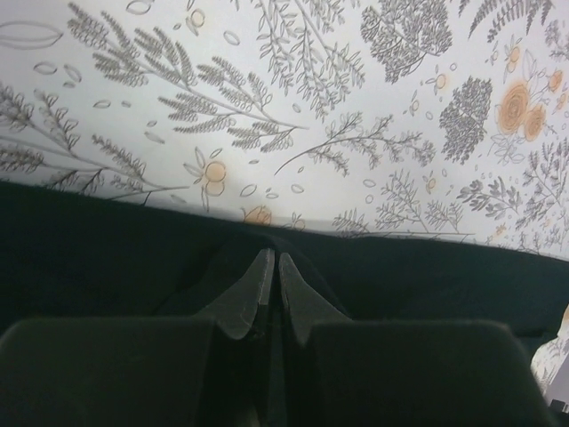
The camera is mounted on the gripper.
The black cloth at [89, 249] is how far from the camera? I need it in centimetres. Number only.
15.2
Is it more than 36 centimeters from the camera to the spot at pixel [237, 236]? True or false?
false
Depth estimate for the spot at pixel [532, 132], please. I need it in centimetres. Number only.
30.4
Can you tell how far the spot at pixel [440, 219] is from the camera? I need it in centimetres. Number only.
27.9
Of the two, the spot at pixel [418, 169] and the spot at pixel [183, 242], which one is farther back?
spot at pixel [418, 169]
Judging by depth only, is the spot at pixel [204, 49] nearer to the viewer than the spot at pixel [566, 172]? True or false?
true
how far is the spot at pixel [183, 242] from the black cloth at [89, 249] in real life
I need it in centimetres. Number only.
4.2
